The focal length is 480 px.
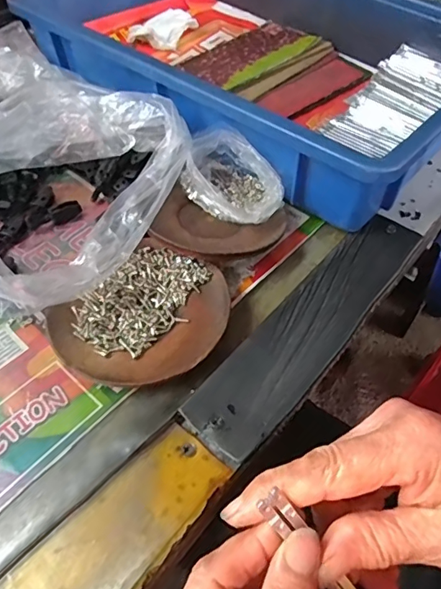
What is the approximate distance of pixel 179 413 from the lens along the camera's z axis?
0.28m

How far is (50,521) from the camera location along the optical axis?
10.03 inches

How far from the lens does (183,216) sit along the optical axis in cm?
37.0

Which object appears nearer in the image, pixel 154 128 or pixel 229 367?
pixel 229 367

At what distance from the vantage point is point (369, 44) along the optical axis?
540mm

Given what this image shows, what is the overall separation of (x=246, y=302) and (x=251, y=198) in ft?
0.33

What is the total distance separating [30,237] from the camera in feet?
1.24

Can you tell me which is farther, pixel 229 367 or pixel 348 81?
pixel 348 81

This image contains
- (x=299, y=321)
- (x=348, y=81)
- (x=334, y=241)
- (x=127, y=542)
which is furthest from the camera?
(x=348, y=81)

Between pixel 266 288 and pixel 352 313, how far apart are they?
2.51 inches

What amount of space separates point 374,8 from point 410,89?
11.3 cm

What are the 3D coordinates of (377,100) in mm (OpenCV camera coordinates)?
(160, -197, 467)

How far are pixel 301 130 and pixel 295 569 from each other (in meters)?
0.26

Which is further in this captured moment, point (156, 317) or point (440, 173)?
point (440, 173)

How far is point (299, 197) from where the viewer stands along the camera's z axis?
1.219 feet

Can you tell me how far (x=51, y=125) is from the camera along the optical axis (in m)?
0.38

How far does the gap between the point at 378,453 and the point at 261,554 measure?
60 millimetres

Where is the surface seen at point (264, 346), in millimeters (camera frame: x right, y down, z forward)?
(29, 33, 307)

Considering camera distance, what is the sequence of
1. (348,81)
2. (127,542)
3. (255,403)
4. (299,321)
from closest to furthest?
1. (127,542)
2. (255,403)
3. (299,321)
4. (348,81)

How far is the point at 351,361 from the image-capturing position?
103.1cm

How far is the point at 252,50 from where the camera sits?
526 mm

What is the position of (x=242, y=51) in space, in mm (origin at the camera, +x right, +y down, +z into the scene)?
(25, -275, 526)

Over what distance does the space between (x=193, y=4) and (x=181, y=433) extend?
0.59 meters
